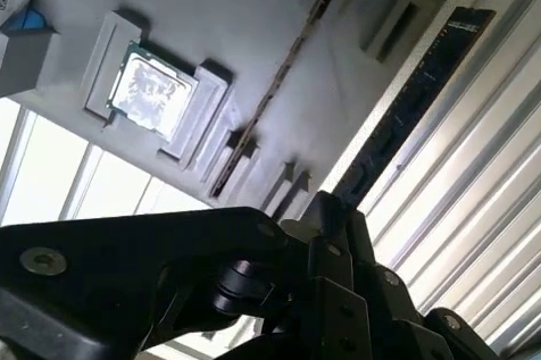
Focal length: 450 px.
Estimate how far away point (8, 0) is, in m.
0.195
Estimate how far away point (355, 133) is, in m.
0.255
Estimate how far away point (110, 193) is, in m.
0.277
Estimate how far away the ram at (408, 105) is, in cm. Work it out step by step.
Real size ~ 7.3 cm
Opposite edges: (342, 199), (477, 9)
Size in the image = sqrt((477 - 342)**2 + (199 - 9)**2) = 233 px
Distance from the camera = focal length * real size / size in the image = 450 * 7.3 / 233 = 14.1 cm
